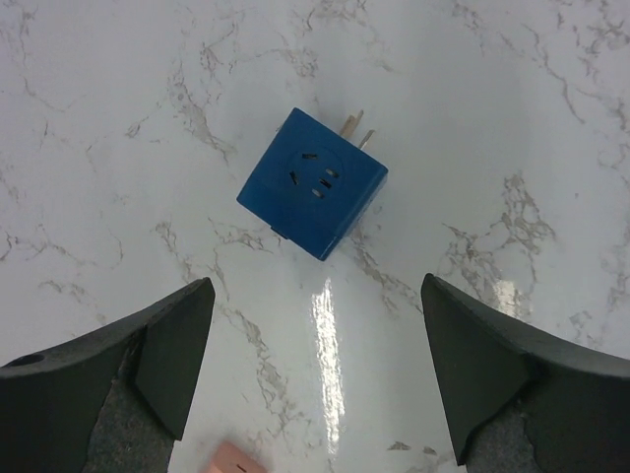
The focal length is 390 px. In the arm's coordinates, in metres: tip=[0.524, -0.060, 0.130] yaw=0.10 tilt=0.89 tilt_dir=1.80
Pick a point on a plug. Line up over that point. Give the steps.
Plug: pixel (313, 182)
Where the gripper would land: (345, 266)
Offset right in the image ≈ -0.009 m
Offset up in the image ≈ 0.046 m
Image right, in the arm's axes = (cos(yaw), sin(yaw)) = (cos(0.10), sin(0.10)) = (0.995, 0.100)
Image up, in the arm's axes = (-sin(yaw), cos(yaw)) = (-0.100, 0.995)
Move = offset right × image right + offset up × image up = -0.009 × (0.995, 0.100) + 0.046 × (-0.100, 0.995) = (-0.014, 0.045) m
Target = tip + move = (0.524, -0.060) + (-0.014, 0.045) = (0.510, -0.015) m
Distance to move = √((-0.014)² + 0.045²) = 0.047 m
Already lined up (within 0.02 m)? 0.047 ≥ 0.02, so no
